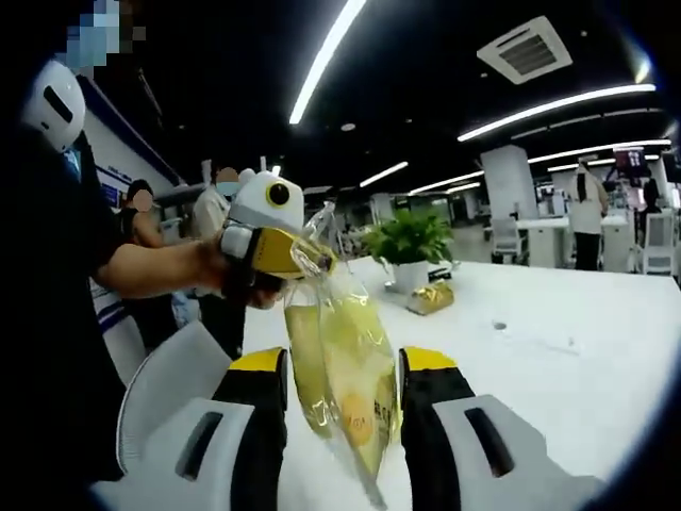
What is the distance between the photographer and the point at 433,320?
580 mm

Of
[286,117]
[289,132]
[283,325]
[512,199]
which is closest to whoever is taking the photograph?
[283,325]

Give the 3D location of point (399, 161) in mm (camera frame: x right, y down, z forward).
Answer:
(1365, -2157, 4922)

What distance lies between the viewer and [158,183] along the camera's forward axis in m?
2.321

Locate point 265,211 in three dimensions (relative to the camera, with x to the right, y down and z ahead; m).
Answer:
(-0.074, -0.040, 0.208)

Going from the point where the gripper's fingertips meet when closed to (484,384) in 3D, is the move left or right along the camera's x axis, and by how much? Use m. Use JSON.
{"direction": "right", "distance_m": 0.233}

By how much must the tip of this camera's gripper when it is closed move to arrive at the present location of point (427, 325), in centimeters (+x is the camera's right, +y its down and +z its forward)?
(22.4, 14.7, 44.0)

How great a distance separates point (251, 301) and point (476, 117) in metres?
4.707

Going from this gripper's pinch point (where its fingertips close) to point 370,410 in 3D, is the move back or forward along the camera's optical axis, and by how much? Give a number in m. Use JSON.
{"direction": "back", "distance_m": 0.042}

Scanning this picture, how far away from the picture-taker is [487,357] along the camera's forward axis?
0.348 m

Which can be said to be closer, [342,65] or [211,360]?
[211,360]

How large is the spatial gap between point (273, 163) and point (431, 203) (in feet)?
12.204

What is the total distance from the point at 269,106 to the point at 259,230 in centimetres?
328.7

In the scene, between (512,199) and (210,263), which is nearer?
(210,263)

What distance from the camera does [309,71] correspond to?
1.754 m

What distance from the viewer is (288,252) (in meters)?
0.118

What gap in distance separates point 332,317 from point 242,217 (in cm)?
15.3

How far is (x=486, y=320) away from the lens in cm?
48.8

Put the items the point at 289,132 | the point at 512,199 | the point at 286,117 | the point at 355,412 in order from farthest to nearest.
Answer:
the point at 512,199, the point at 289,132, the point at 286,117, the point at 355,412

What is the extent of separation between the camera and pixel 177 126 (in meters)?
2.139

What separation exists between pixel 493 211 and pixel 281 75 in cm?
507.9

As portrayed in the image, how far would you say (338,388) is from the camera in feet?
0.289

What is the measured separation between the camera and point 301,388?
99 millimetres

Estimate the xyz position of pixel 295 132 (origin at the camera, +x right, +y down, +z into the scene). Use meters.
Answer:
(-0.799, -2.045, 3.409)

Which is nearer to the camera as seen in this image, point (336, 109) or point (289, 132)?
point (336, 109)

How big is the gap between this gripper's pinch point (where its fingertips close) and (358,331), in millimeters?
38

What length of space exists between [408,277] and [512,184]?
503.3 cm
